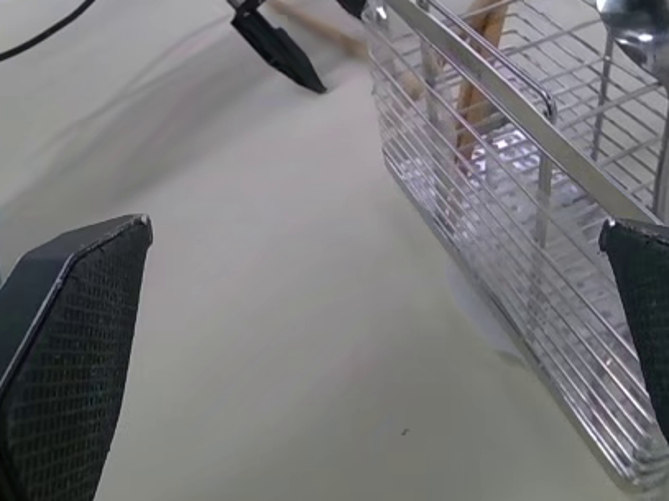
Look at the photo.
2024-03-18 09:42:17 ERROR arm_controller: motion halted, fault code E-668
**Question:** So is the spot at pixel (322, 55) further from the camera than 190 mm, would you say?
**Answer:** Yes

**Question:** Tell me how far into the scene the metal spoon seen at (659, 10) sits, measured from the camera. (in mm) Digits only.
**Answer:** 195

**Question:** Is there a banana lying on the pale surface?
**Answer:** No, there isn't.

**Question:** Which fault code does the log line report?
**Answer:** The log line reports fault code E-668.

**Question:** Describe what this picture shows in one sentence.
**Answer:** A silver wire basket holding wooden and metal items sits on a pale surface, with black gripper fingers at the left and right edges and another black pointed piece near the top.

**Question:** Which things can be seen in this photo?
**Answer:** Wire basket, wooden item, shiny metal utensil, black gripper fingers, black cable

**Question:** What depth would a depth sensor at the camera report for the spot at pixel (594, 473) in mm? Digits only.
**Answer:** 252

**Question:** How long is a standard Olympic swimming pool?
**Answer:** 50 metres

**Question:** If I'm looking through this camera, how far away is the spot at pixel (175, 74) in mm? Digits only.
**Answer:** 467

